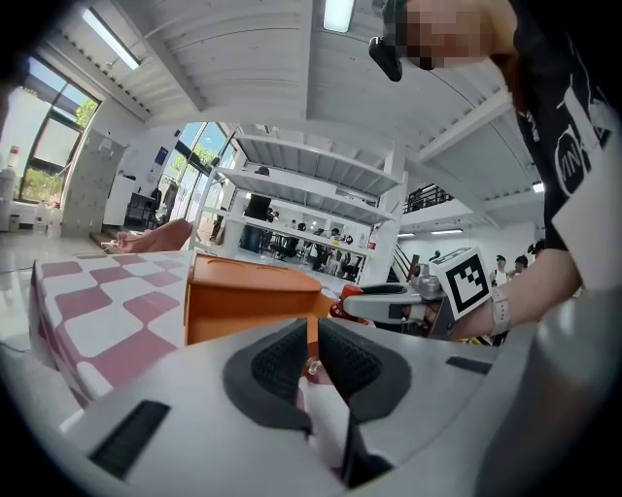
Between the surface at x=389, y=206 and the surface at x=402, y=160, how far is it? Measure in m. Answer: 0.813 m.
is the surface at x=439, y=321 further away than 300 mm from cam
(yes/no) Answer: No.
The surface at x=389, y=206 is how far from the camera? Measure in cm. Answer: 184.8 cm.
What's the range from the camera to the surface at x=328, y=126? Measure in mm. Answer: 1809 mm.
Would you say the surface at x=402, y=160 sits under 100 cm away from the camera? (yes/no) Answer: No.
